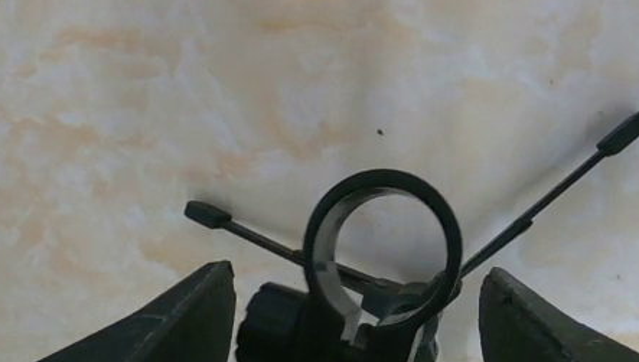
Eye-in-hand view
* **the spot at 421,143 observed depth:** 29 centimeters.
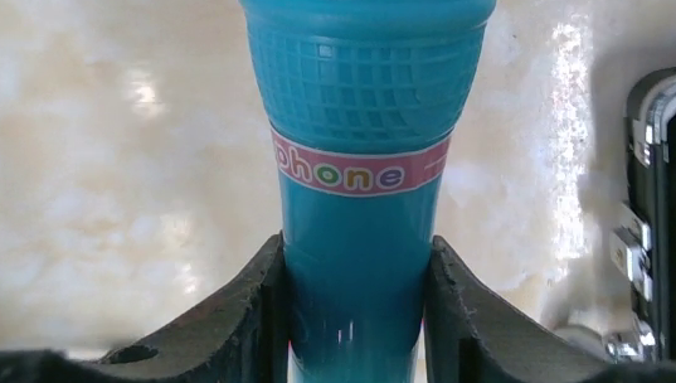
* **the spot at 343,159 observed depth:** 9 centimeters.
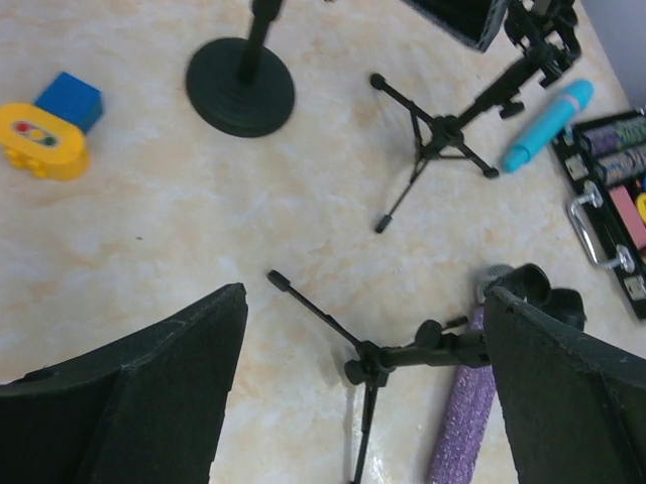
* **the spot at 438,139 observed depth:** 45 centimeters.
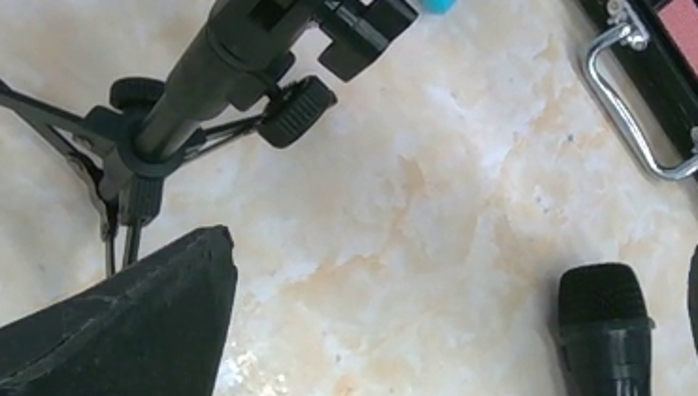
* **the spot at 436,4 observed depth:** 44 centimeters.
